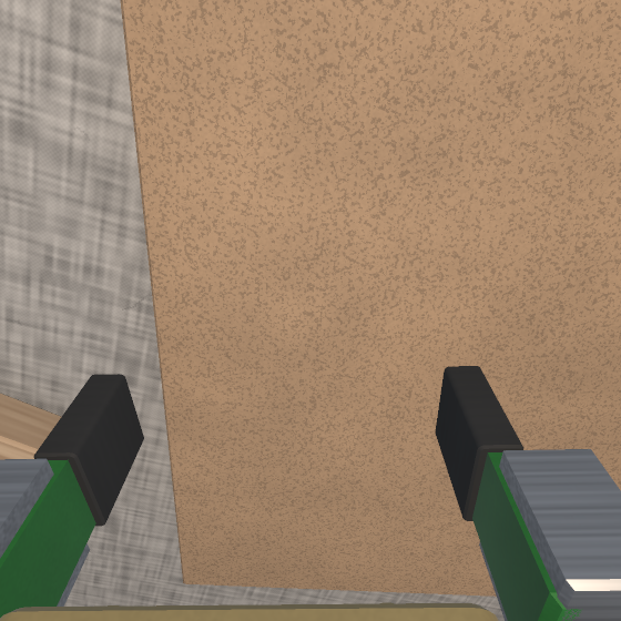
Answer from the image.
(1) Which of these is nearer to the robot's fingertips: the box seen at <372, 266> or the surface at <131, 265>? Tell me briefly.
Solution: Go with the box seen at <372, 266>.
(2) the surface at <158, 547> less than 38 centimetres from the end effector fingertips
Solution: yep
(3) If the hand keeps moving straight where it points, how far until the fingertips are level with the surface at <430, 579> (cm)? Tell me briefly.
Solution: 1.5 centimetres more.
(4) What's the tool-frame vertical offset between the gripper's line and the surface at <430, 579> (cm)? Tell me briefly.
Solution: You need 10.8 centimetres down.
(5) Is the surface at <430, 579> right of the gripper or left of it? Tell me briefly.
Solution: Right, judging by the image.
